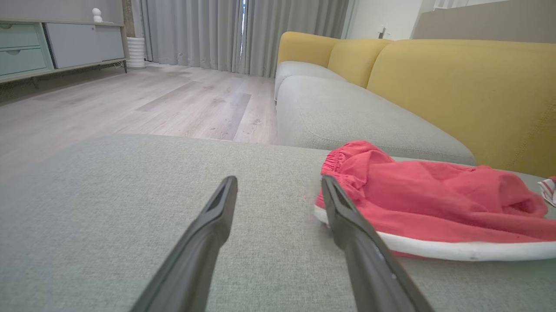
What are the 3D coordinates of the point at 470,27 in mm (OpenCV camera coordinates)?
(1028, -738, 1071)

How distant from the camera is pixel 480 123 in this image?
0.669m

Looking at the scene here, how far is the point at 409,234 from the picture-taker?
191 millimetres

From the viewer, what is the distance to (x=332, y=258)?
7.12 inches

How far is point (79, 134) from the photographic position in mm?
1048

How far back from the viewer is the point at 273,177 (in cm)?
28.0

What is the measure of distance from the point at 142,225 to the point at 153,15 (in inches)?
152.57

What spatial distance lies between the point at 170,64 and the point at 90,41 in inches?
59.84

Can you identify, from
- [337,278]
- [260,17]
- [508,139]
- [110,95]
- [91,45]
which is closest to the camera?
[337,278]

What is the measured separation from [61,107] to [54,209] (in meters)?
1.678

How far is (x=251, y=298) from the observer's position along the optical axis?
0.481 ft

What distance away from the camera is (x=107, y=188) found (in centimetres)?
22.8

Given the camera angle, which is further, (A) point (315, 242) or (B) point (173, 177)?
(B) point (173, 177)

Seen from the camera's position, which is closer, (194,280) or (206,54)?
(194,280)

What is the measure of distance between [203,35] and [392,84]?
9.783 ft

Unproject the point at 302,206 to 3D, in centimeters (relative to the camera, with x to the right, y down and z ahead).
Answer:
(2.6, 4.5, 23.4)

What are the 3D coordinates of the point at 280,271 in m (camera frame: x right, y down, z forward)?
(0.002, 0.084, 0.166)

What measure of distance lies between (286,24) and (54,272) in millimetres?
3656

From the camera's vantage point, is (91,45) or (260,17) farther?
(260,17)

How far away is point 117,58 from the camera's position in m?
2.168

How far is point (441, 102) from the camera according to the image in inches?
32.92

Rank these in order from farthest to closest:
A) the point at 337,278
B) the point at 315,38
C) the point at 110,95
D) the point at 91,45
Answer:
the point at 315,38
the point at 91,45
the point at 110,95
the point at 337,278

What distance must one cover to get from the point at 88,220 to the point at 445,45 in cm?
127.8
